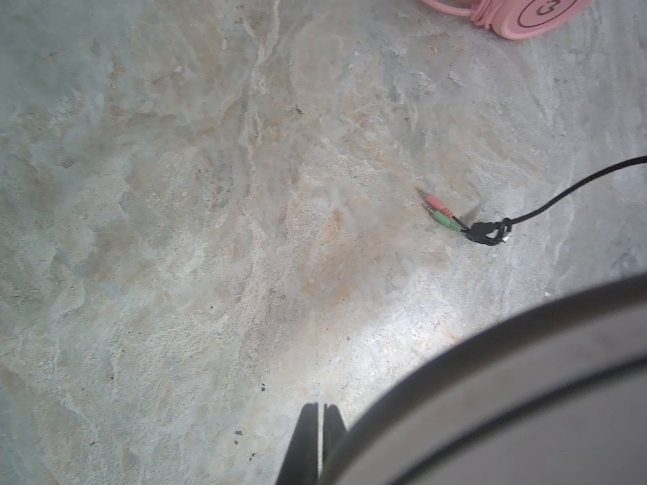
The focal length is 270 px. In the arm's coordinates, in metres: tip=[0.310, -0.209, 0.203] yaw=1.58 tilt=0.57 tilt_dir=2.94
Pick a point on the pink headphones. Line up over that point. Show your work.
Pink headphones: at (520, 19)
Where the gripper would land: (289, 330)
Error right in the image ~ 0.248 m
Error up in the image ~ 0.314 m
Image right, in the arm's axes = (cos(yaw), sin(yaw)) = (cos(1.58), sin(1.58)) = (-0.009, 1.000)
Image up, in the arm's axes = (-sin(yaw), cos(yaw)) = (-1.000, -0.009)
Move = error right * image right + error up * image up = 0.248 * (-0.009, 1.000) + 0.314 * (-1.000, -0.009) = (-0.316, 0.245) m
New position = tip + move = (0.310, -0.209) + (-0.316, 0.245) = (-0.006, 0.036) m
Length of the move = sqrt((-0.316)**2 + 0.245**2) = 0.400 m
Lined up before the move (within 0.02 m)? 0.400 >= 0.02, so no
